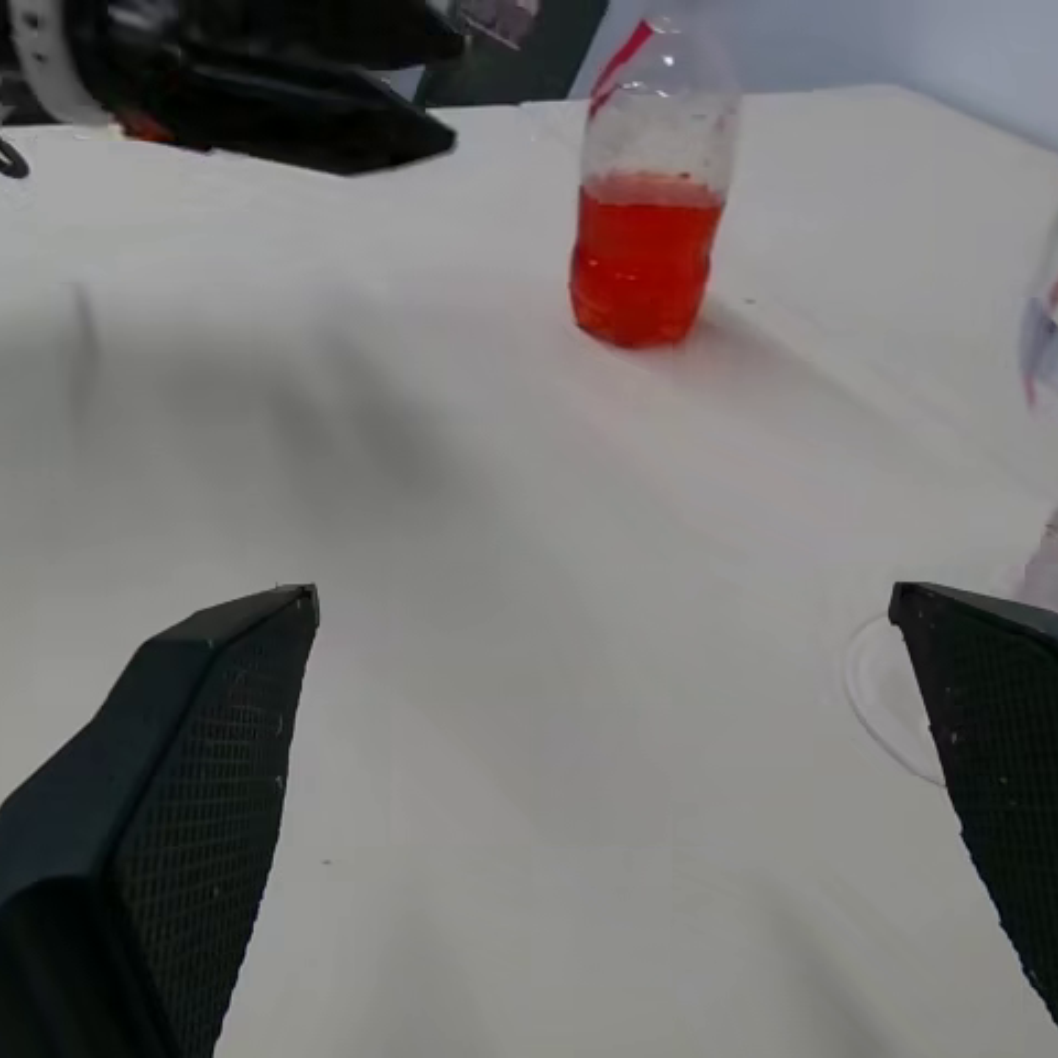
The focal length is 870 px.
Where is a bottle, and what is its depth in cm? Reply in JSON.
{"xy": [666, 100], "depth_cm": 32.6}
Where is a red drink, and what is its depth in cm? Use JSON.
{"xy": [642, 265], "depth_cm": 36.0}
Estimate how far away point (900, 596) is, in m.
0.102
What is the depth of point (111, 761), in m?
0.064
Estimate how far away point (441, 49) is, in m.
0.254
